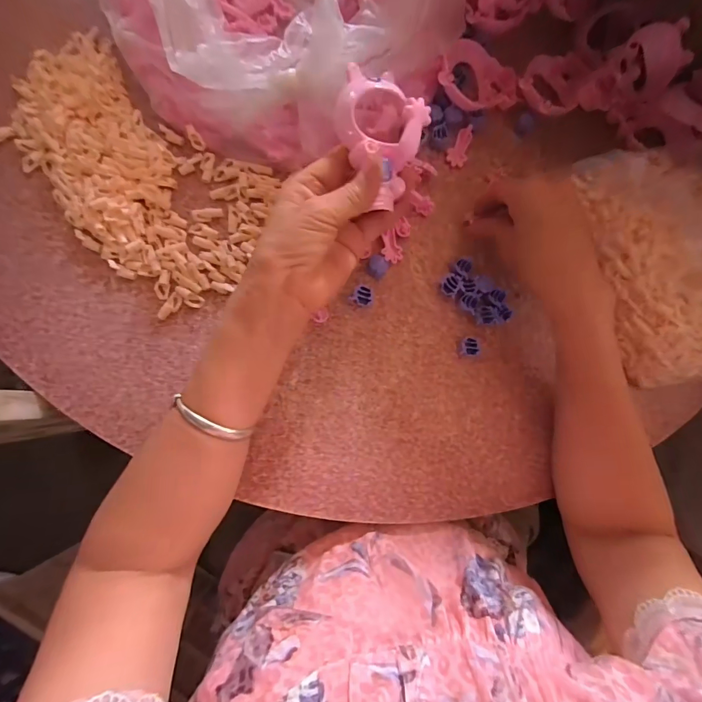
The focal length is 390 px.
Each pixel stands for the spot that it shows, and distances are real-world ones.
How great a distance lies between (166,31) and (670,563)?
54.0 centimetres

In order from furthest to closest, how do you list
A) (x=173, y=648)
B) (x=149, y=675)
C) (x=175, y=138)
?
1. (x=175, y=138)
2. (x=173, y=648)
3. (x=149, y=675)

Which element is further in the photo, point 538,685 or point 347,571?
point 347,571

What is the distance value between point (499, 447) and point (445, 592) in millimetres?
130

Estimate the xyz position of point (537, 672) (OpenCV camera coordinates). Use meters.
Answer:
(0.106, 0.183, 0.214)

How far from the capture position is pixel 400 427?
0.35m

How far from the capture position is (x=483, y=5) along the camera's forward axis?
0.37 metres

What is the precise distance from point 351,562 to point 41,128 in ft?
1.44

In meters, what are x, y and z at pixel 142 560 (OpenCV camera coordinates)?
(-0.138, 0.140, 0.269)

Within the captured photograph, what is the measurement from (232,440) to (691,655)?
1.019 feet

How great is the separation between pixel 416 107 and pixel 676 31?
12.65 inches

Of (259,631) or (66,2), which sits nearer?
(259,631)

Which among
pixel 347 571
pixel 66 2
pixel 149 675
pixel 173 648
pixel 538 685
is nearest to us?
pixel 538 685

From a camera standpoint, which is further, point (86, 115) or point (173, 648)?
point (86, 115)

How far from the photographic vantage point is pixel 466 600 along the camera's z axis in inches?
11.00

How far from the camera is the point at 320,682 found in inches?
8.70

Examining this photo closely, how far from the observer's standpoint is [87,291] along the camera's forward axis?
0.34 meters

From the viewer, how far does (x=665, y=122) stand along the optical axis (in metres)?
0.39

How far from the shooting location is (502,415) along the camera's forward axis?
1.174 ft

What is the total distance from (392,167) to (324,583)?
32.6cm

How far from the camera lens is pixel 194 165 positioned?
1.172 ft

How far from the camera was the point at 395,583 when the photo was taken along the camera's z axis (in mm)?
305

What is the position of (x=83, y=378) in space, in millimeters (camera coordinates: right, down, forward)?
(-213, 22, 330)
